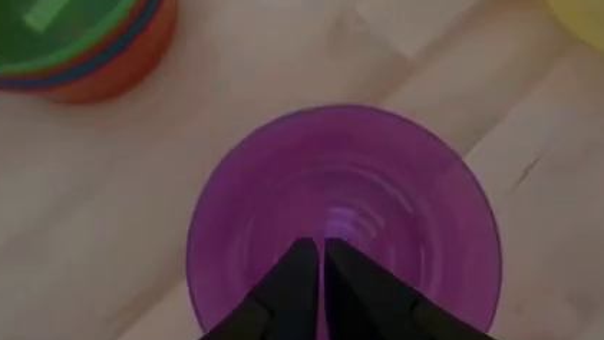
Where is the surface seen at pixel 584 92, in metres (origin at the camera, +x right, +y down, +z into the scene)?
(0.149, -0.041, 0.252)

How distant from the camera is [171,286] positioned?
22.5 cm

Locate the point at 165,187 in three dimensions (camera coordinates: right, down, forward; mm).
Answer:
(-70, 9, 235)

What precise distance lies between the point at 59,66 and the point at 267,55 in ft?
0.346

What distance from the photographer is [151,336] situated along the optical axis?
0.724 feet

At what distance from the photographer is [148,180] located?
0.772 feet

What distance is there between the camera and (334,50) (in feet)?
0.828

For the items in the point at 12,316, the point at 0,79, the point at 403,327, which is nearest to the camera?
the point at 403,327

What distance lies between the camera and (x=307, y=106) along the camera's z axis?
247mm

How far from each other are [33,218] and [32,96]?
0.215 feet

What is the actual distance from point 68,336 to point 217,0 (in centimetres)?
19.1

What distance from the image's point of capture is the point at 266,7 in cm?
25.6

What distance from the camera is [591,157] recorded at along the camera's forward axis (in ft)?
0.806

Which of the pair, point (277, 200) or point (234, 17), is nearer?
point (277, 200)

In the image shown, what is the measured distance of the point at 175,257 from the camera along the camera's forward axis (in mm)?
228

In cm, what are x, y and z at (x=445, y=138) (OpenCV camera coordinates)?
(7.4, -1.6, 24.6)

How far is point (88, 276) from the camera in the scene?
0.738 ft

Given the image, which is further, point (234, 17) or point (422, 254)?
point (234, 17)

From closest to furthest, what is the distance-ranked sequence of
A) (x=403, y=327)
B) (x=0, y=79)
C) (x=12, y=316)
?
(x=403, y=327) → (x=0, y=79) → (x=12, y=316)

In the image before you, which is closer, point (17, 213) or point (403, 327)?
point (403, 327)

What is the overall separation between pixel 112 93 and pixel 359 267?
193 millimetres

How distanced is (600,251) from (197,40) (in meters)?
0.235

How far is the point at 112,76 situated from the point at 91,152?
46mm
